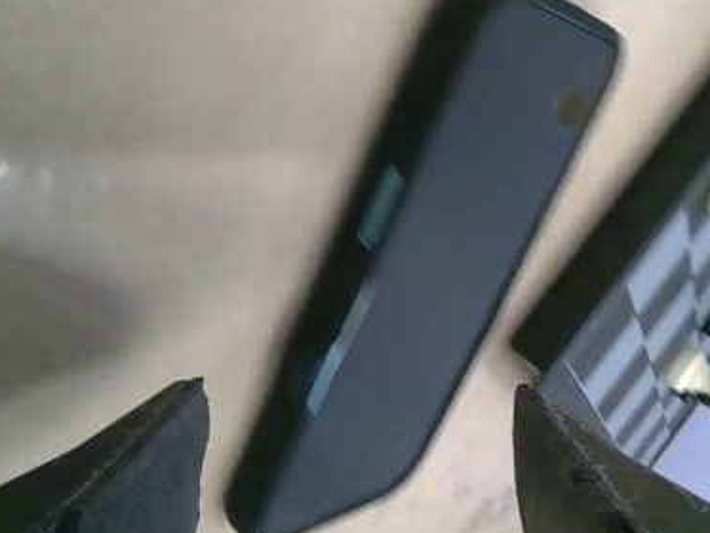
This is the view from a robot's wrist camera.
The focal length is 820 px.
What distance separates point column 663, row 309 from the camera? Round it. Roughly 34 cm.
Point column 381, row 149 or point column 99, row 145: which one is farther away from the camera? Point column 381, row 149.
Quick one: point column 613, row 71 or point column 271, row 29, which is farther out from the camera? Point column 613, row 71.
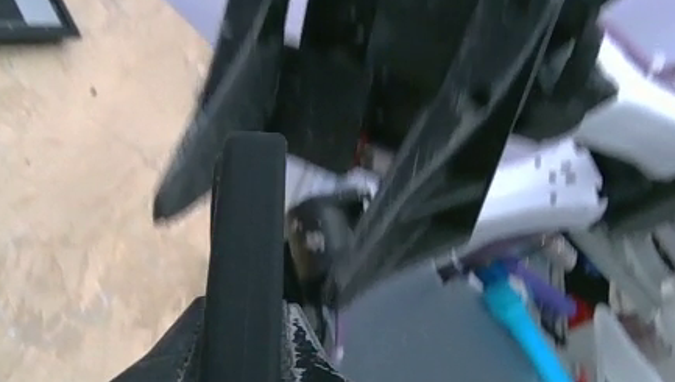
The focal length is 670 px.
What distance separates point column 423, row 334 from the camera? Round it. Roughly 82 cm.
Point column 150, row 162 or point column 491, row 74: which one is farther away from the camera? Point column 150, row 162.
Quick one: point column 521, row 264 or point column 445, row 170, which is farther out from the camera? Point column 521, row 264.
